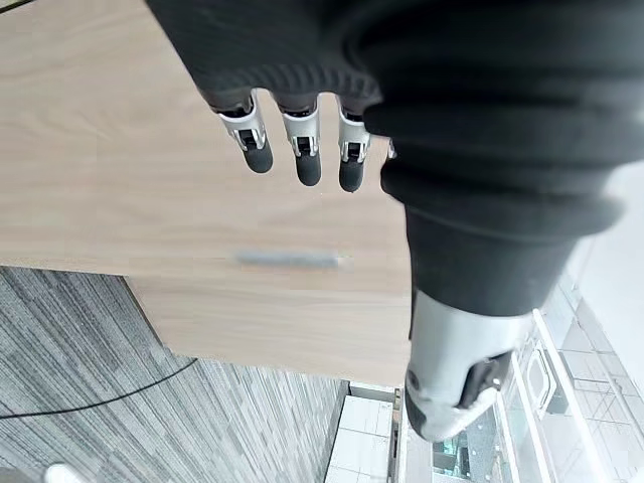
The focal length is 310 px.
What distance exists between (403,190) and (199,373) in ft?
4.04

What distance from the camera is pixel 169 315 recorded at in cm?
87.0

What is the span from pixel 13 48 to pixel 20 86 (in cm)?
5.2

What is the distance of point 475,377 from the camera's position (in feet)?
0.30

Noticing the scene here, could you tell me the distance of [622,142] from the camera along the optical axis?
5.2cm

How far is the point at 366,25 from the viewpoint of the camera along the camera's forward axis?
0.06m

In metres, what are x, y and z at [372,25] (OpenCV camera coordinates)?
(0.008, -0.045, 0.061)

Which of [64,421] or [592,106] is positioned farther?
[64,421]

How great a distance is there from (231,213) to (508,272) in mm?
499

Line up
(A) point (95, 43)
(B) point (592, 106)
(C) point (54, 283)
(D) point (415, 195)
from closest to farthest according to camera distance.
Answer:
(B) point (592, 106) < (D) point (415, 195) < (A) point (95, 43) < (C) point (54, 283)

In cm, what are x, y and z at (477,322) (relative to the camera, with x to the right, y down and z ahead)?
(3.8, 1.6, 8.2)

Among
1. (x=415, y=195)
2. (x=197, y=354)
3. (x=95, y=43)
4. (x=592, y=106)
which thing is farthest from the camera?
(x=197, y=354)

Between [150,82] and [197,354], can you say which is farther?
[197,354]

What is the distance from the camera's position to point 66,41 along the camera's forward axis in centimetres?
42.1

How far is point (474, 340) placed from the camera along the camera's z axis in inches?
3.33

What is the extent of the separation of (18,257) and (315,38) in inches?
36.42

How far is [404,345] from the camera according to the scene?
0.66m

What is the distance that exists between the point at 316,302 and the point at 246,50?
583mm

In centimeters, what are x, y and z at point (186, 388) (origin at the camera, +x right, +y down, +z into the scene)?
(-48.1, 43.9, 107.3)

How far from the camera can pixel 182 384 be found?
1059mm

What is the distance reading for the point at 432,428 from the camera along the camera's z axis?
0.11m

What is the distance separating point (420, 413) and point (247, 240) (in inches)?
18.91

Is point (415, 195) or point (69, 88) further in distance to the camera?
point (69, 88)
